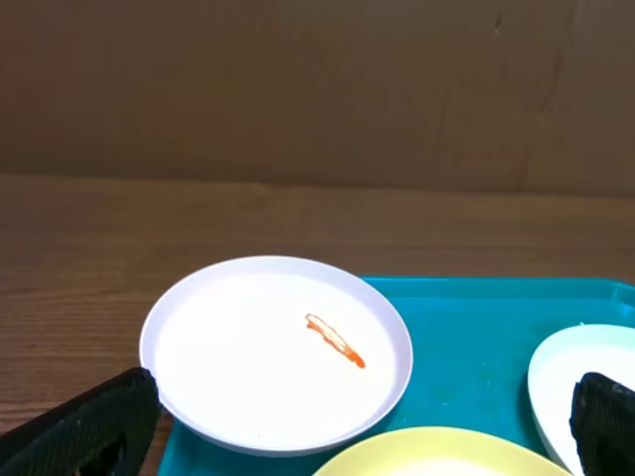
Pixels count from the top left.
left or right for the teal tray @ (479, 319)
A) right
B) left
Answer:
A)
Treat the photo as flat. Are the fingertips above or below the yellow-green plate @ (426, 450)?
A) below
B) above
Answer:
B)
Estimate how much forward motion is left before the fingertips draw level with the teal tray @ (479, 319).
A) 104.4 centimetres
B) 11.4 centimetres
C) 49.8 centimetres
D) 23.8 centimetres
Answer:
D)
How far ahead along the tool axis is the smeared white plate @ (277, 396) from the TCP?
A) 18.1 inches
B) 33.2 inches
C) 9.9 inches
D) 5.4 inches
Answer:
D)
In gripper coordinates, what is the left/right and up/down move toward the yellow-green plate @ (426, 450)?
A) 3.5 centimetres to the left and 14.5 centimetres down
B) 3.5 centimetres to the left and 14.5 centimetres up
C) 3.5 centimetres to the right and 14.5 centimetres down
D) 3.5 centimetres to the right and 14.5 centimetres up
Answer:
C)
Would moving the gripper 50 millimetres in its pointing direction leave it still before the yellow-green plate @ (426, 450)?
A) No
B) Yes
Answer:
B)
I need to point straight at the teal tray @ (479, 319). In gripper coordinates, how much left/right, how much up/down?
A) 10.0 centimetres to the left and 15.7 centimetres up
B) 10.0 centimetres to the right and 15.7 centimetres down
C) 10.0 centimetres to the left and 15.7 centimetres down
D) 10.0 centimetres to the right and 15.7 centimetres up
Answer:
B)
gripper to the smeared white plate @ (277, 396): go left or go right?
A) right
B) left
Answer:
B)
